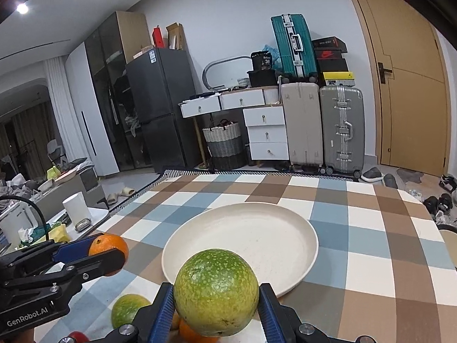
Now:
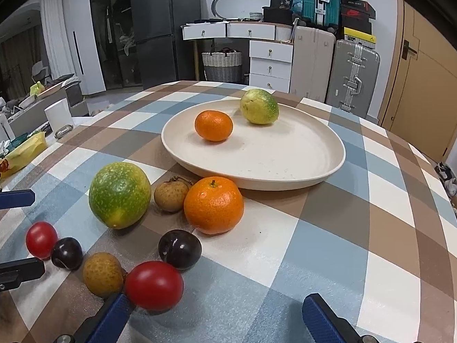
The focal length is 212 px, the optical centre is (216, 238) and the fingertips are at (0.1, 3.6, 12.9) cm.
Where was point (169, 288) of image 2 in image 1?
out of view
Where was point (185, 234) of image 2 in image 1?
out of view
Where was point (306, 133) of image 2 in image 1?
[288, 229]
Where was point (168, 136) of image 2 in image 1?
[167, 262]
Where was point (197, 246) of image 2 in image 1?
out of view
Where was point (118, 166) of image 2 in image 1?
[128, 301]
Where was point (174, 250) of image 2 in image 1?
out of view
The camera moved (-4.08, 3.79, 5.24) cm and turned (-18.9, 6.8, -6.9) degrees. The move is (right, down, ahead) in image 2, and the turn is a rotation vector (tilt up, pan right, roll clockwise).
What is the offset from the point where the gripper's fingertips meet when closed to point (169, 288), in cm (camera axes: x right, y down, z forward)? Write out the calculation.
In image 1: out of view, so can't triangulate
Estimated depth ≈ 10.4 cm
Right of the camera = (x - centre x) * depth / focal length = (169 - 216) * 10.4 / 212 = -2.3 cm
Down from the camera = (y - centre y) * depth / focal length = (288 - 238) * 10.4 / 212 = 2.5 cm
Offset = (right, down, depth) - fingertips = (-2.3, 2.5, 10.4) - (0.1, 3.6, 12.9) = (-2.4, -1.1, -2.5) cm
Is that point where the fingertips would close? maybe
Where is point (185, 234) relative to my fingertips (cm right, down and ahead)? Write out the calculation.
In image 1: out of view, so can't triangulate
Estimated depth ≈ 12.5 cm
Right of the camera = (x - centre x) * depth / focal length = (185 - 216) * 12.5 / 212 = -1.8 cm
Down from the camera = (y - centre y) * depth / focal length = (234 - 238) * 12.5 / 212 = -0.2 cm
Offset = (right, down, depth) - fingertips = (-1.8, -0.2, 12.5) - (0.1, 3.6, 12.9) = (-1.9, -3.8, -0.4) cm
Is that point where the fingertips would close? no
